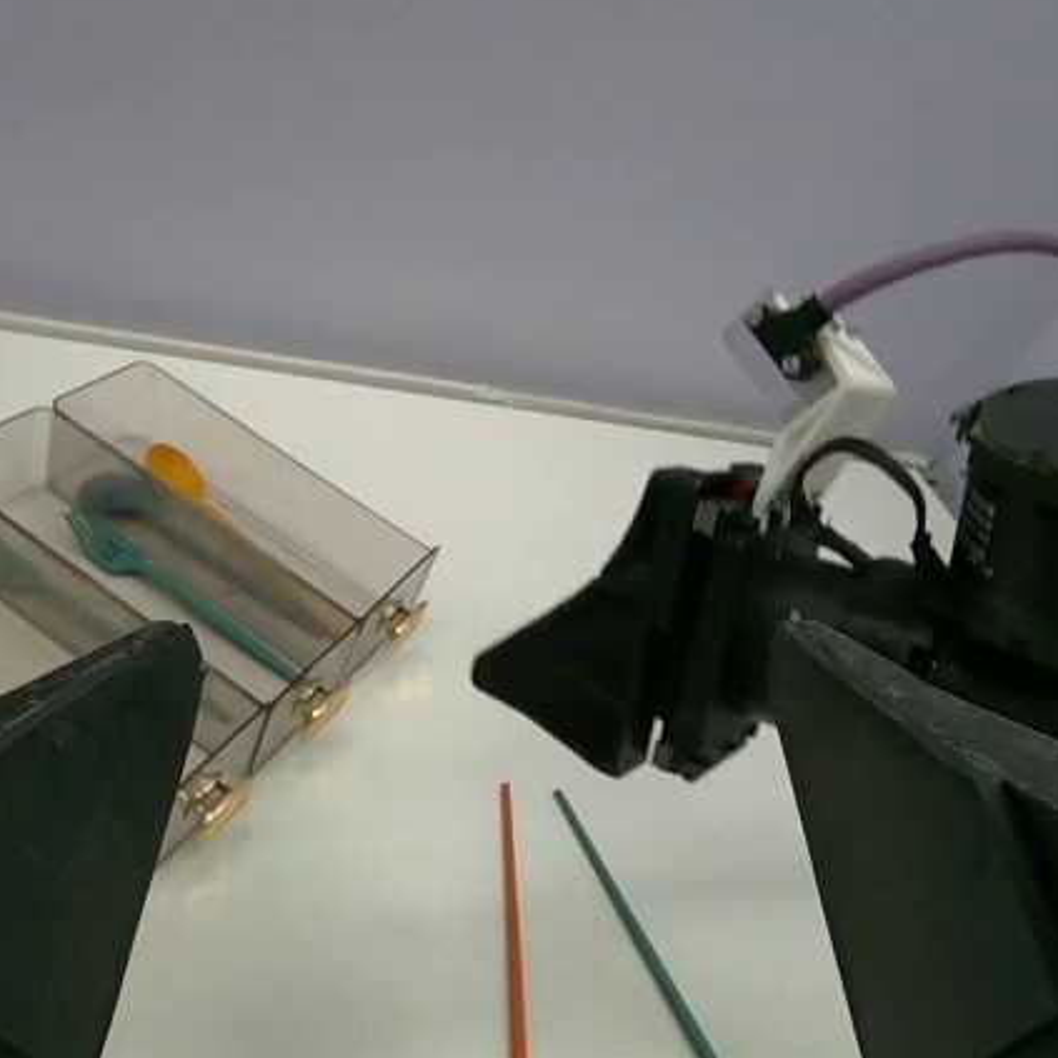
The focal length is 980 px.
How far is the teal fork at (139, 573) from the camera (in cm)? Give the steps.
Actual span ≈ 14.9 cm
Endpoints: (66, 518), (268, 669)
Span in pixels = sqrt((268 - 66)^2 + (669 - 518)^2) = 252 px
Depth = focal length * actual span / span in pixels = 980 * 14.9 / 252 = 57.9 cm
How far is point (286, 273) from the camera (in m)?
0.735
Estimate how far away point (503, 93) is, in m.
0.677
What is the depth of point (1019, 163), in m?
0.826
